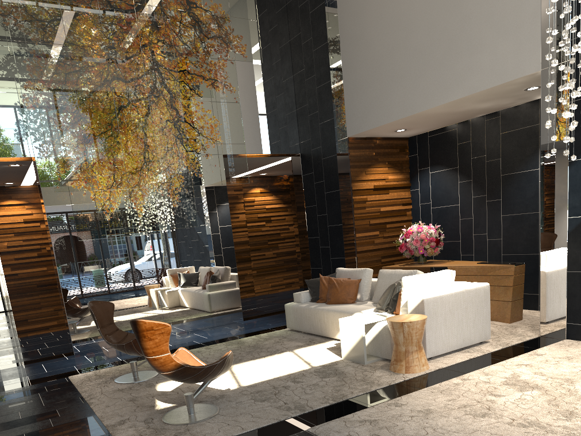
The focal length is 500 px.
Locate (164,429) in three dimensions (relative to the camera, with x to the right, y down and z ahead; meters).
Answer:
(-1.02, 1.66, 3.72)

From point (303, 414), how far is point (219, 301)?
15.7ft

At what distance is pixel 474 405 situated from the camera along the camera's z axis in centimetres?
360

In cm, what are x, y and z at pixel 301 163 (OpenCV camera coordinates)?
(20, -94, 945)

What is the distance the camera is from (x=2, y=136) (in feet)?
20.3

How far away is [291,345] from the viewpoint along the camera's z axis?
627 cm

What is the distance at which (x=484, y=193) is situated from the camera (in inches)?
302

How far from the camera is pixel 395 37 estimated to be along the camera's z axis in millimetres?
7334

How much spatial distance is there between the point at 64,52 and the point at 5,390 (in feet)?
13.5

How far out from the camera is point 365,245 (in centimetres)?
835

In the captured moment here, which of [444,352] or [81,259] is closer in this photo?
[444,352]

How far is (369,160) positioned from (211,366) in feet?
17.7

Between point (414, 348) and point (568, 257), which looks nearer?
point (414, 348)

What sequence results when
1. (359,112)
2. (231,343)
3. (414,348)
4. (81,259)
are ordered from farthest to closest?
(359,112) > (81,259) > (231,343) > (414,348)

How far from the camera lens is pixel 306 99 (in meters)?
9.18

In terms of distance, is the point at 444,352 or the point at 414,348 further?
the point at 444,352

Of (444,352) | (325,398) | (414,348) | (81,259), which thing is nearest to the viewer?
(325,398)

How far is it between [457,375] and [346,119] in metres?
4.93

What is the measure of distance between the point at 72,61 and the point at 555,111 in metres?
5.50

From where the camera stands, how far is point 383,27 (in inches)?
296

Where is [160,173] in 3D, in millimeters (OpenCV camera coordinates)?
(-1775, -572, 7119)

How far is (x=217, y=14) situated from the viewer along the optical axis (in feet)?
25.5

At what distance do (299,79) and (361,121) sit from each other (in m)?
1.86
